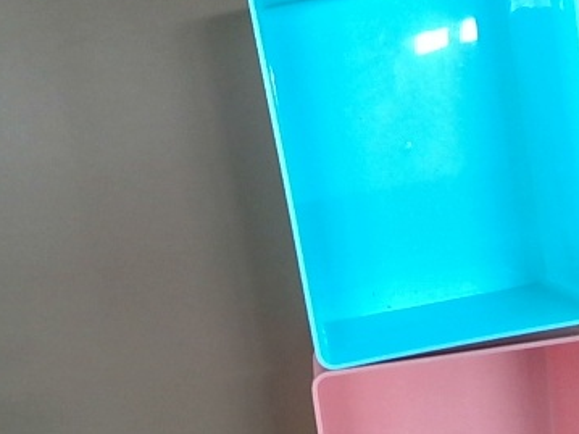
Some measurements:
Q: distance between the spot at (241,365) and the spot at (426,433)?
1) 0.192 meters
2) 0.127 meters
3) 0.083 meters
1
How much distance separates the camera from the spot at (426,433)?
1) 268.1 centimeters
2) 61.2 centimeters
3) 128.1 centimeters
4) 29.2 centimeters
2
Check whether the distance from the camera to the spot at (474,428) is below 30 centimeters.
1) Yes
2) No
2
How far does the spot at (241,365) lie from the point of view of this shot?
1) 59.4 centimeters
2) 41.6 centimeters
1
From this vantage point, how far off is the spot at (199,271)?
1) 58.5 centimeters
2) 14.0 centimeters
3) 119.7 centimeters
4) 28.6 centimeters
1
